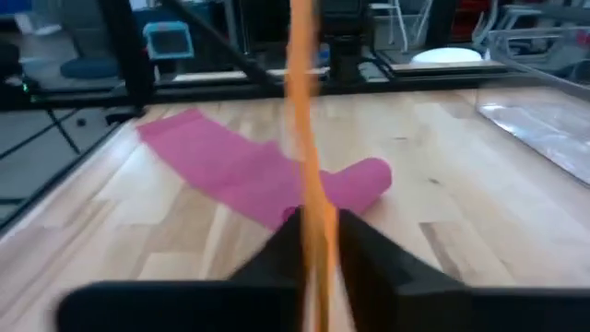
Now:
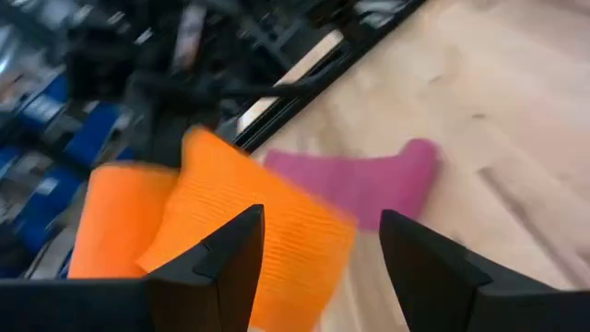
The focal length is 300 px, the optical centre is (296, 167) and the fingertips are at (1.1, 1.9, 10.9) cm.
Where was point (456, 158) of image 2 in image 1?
[401, 203]
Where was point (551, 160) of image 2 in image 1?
[495, 242]
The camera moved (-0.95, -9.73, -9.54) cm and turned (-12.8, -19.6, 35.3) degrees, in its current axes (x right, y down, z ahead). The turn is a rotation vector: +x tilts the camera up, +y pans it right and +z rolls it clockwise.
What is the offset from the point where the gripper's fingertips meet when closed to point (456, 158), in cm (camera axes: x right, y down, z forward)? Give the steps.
Match in image 1: (401, 203)
Lens distortion: small
Without the rotation = (401, 203) rotated by (12.8, 19.6, -35.3) degrees = (515, 20)
Disparity in y = 20 - 158 = -138 px
Pixels from centre = 20 - 167 = -147 px
Depth = (focal length * move down - pixels from centre * move ahead) / disparity = (300 * (-9.73) - (-147) * (-9.54)) / (-138) = (-2919 - 1402.38) / (-138) = -4321.38 / (-138) = 31.3 cm
Right of the camera ~ 16.9 cm
Down from the camera ~ -1.0 cm
Offset = (right, down, depth) - fingertips = (16.9, -1.0, 31.3) - (1.1, 1.9, 10.9) = (15.8, -2.9, 20.4) cm
Between the fingers? no
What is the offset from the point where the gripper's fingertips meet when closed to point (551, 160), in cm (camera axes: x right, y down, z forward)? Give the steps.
Match in image 1: (495, 242)
Lens distortion: small
Without the rotation = (495, 242) rotated by (12.8, 19.6, -35.3) degrees = (685, -29)
Disparity in y = -29 - 160 = -189 px
Pixels from centre = -29 - 167 = -196 px
Depth = (focal length * move down - pixels from centre * move ahead) / disparity = (300 * (-9.73) - (-196) * (-9.54)) / (-189) = (-2919 - 1869.84) / (-189) = -4788.84 / (-189) = 25.3 cm
Right of the camera ~ 21.8 cm
Down from the camera ~ -0.6 cm
Offset = (right, down, depth) - fingertips = (21.8, -0.6, 25.3) - (1.1, 1.9, 10.9) = (20.7, -2.5, 14.4) cm
Between the fingers? no
